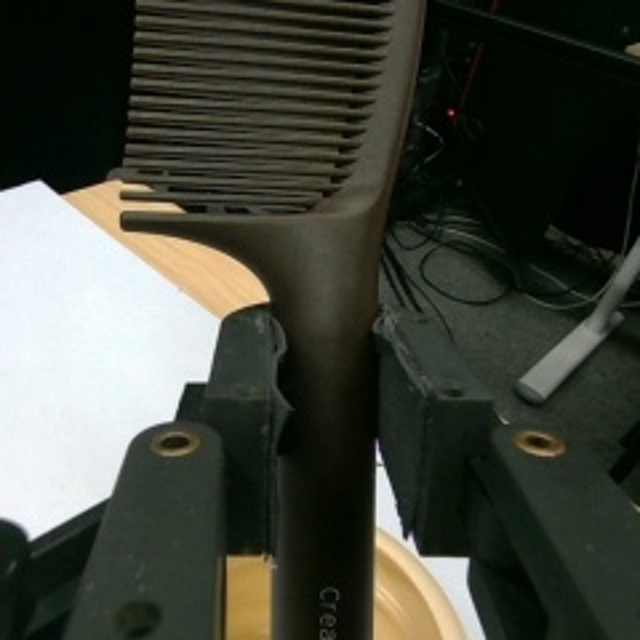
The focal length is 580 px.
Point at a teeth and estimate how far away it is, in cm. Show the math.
Pixel: (254, 73)
Opposite edges: (132, 106), (366, 106)
Span in the image = 366 - 132 = 234 px
Real span ~ 3.5 cm
Depth = focal length * real span / span in the image = 580 * 3.5 / 234 = 8.7 cm
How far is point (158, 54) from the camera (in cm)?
8.5
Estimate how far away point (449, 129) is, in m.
1.793
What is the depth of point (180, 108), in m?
0.085
